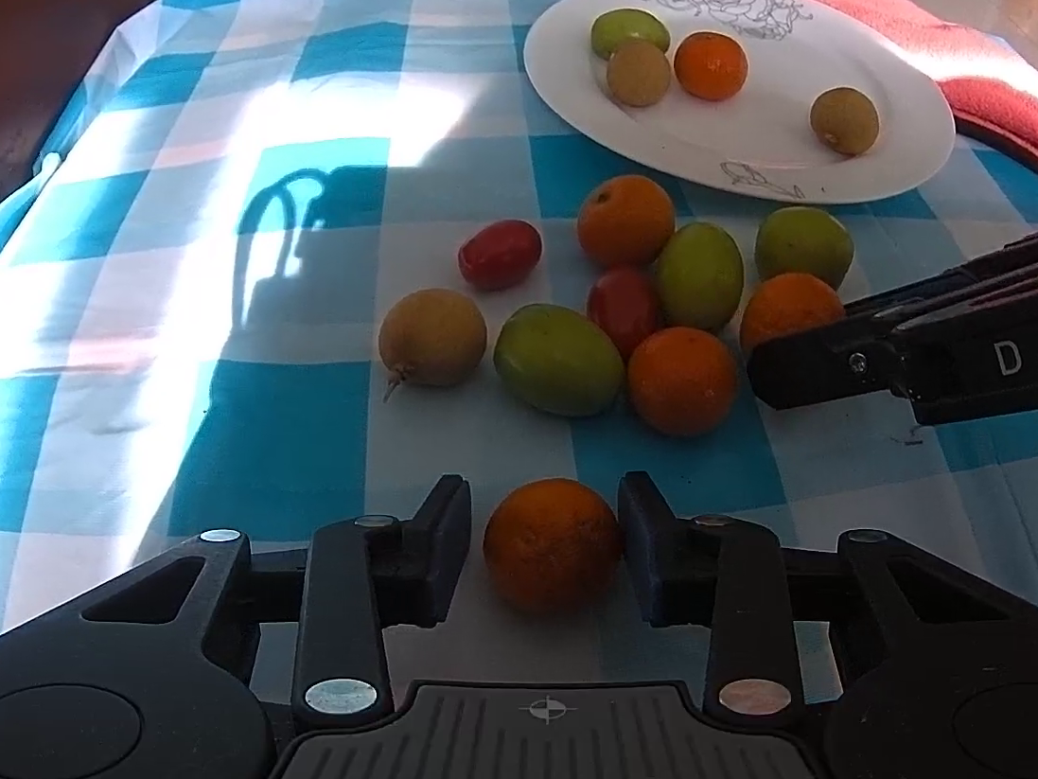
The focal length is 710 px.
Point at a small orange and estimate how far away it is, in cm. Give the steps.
Pixel: (682, 374)
Endpoints: (627, 381), (737, 381)
Span in the image = 737 − 627 = 110 px
True span ≈ 2.9 cm
Distance = focal length × true span / span in the image = 710 × 2.9 / 110 = 18.7 cm
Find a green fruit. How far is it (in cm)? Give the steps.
Pixel: (556, 361)
Endpoints: (499, 337), (621, 385)
Span in the image = √((621 − 499)² + (385 − 337)²) = 131 px
True span ≈ 3.5 cm
Distance = focal length × true span / span in the image = 710 × 3.5 / 131 = 19.0 cm
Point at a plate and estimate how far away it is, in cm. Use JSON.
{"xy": [756, 143], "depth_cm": 28.0}
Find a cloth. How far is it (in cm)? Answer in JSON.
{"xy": [283, 147], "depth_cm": 27.5}
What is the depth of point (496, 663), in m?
0.152
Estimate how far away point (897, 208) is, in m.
0.266
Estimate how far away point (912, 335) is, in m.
0.114
